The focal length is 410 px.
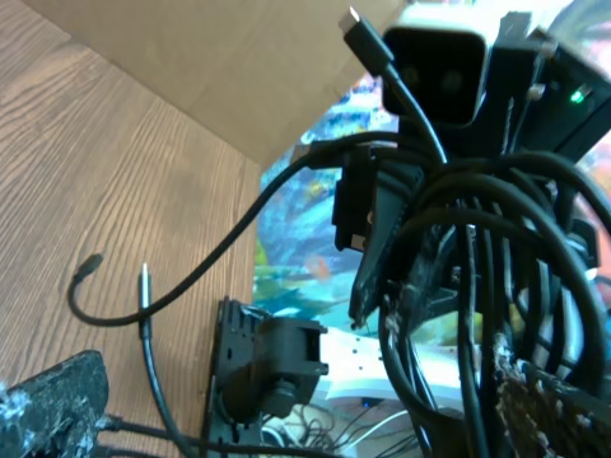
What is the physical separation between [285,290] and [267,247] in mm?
191

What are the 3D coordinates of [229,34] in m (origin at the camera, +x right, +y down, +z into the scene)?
(-0.135, -0.345, 0.735)

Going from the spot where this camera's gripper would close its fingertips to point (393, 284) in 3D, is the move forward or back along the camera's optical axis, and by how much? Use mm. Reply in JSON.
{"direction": "forward", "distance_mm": 54}

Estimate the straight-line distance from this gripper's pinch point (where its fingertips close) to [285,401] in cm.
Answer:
33.4

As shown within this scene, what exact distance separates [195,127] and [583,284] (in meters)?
0.81

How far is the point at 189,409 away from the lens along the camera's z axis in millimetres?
480

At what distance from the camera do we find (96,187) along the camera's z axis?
1.879 feet

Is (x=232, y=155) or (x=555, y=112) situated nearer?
(x=555, y=112)

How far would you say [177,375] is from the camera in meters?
0.49

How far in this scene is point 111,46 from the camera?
0.74 meters

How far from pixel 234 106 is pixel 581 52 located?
0.68 m

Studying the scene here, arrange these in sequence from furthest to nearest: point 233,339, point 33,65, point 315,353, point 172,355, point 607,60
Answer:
point 607,60 → point 33,65 → point 233,339 → point 172,355 → point 315,353

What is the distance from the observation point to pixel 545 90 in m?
0.22

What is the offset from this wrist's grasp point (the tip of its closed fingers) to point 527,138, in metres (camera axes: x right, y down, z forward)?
(0.128, -0.086, 0.141)

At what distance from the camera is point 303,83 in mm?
798

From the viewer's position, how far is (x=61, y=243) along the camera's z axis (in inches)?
19.25

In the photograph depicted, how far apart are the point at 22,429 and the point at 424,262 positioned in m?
0.13

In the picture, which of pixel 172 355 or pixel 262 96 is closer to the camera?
pixel 172 355

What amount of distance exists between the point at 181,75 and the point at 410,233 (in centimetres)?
74.3

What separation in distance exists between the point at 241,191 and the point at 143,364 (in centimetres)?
41.6

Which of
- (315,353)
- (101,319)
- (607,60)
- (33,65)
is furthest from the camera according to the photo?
(607,60)

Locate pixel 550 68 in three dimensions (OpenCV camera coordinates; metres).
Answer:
(0.129, -0.085, 0.215)

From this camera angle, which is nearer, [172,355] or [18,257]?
[18,257]

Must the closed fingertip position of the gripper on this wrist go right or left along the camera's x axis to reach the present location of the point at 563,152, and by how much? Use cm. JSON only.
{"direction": "right", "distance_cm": 16.0}

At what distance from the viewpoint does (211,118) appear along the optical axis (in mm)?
842

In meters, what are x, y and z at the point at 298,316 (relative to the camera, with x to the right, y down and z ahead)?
(-0.023, 0.284, 1.348)

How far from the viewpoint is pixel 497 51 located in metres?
0.16
